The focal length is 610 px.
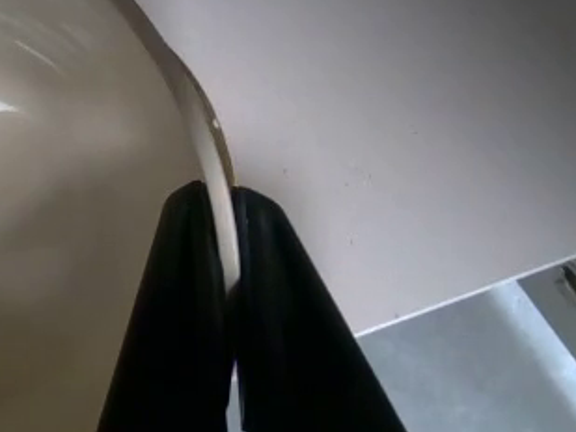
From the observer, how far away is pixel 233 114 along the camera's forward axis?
189mm

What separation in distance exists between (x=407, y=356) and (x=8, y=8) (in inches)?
20.05

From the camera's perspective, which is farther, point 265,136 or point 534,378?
point 534,378

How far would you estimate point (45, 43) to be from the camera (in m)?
0.138

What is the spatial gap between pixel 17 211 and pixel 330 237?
0.298 feet

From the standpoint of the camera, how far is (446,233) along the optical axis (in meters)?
0.183

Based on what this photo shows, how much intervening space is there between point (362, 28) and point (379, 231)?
0.060m

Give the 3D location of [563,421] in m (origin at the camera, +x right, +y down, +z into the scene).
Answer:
(0.228, 0.175, 0.559)

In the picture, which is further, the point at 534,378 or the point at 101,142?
the point at 534,378

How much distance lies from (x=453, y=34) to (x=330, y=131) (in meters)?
0.044

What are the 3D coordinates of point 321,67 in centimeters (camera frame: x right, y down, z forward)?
(0.9, -4.5, 18.7)

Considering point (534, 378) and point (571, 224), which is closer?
point (571, 224)

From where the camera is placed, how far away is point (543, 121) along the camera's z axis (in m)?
0.183

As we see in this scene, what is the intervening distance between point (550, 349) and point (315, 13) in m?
0.472

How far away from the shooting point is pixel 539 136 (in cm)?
18.2

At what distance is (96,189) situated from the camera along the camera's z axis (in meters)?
0.153

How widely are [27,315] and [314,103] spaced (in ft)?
0.342

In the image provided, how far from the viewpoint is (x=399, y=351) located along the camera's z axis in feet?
1.902

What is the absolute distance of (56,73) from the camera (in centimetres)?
14.3

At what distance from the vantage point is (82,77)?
142mm

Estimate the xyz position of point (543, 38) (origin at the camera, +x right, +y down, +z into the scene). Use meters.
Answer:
(0.069, -0.050, 0.184)
